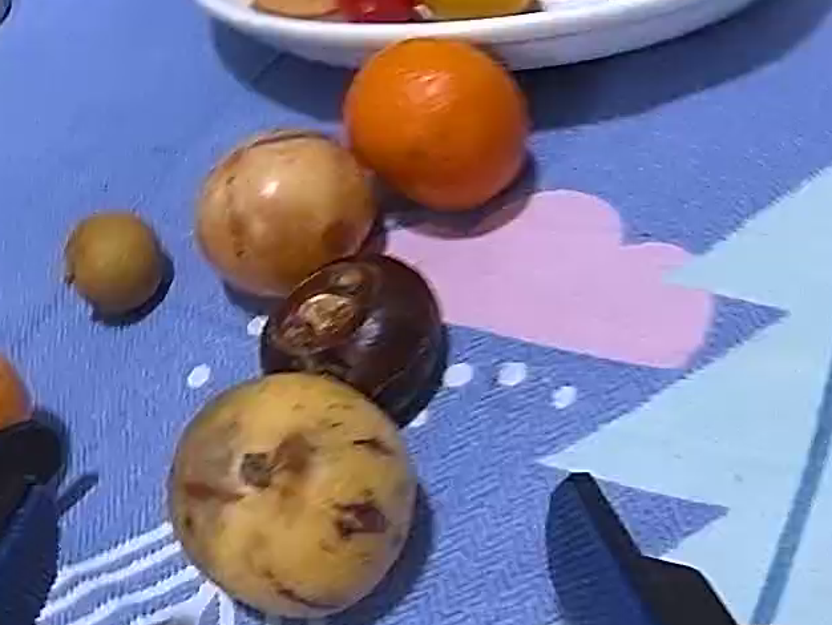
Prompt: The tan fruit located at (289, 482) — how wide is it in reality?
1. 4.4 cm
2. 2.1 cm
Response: 1.

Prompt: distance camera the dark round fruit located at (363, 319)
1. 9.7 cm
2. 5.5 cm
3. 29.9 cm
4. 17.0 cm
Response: 4.

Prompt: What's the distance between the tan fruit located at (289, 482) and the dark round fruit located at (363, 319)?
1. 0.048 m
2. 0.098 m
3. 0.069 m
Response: 1.

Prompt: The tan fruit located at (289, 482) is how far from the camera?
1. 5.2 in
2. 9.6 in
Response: 1.

